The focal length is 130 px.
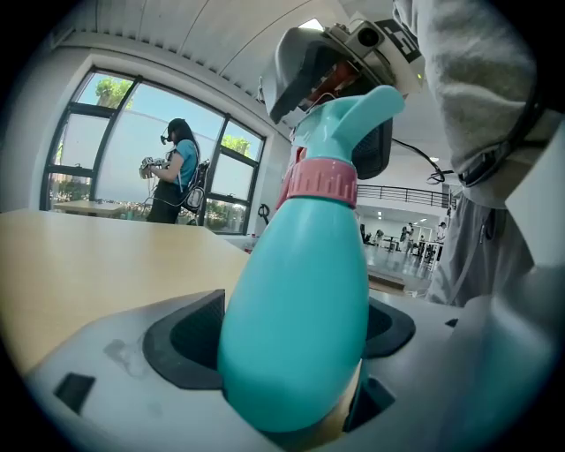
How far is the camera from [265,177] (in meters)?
2.40

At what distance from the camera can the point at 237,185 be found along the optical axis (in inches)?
92.80

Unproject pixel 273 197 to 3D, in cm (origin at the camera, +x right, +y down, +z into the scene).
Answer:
(-20.7, -51.9, 223.0)

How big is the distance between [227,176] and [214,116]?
1080 millimetres

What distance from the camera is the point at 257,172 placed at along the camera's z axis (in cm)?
255.6

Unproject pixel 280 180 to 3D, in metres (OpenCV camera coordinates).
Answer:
(-0.085, -0.793, 2.158)

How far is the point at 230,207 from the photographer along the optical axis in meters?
2.38

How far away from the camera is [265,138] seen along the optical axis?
249.4cm

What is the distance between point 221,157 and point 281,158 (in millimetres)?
1221

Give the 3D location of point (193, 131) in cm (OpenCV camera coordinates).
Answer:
(-143.0, -151.1, 155.9)

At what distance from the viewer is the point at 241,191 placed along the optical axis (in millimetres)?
2451

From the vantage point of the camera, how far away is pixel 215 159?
6.294ft

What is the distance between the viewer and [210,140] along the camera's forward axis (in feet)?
5.90

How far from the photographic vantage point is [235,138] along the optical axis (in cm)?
208.5

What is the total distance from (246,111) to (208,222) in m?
2.03
